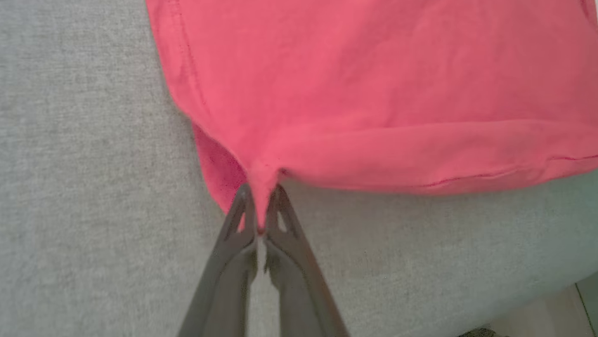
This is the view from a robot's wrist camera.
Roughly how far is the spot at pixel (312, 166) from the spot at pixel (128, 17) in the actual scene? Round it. 0.12 meters
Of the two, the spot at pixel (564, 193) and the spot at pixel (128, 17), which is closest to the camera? The spot at pixel (128, 17)
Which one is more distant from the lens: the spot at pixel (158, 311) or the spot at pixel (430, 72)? The spot at pixel (430, 72)
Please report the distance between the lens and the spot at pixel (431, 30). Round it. 0.22 meters
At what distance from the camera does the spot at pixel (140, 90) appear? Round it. 0.14 meters
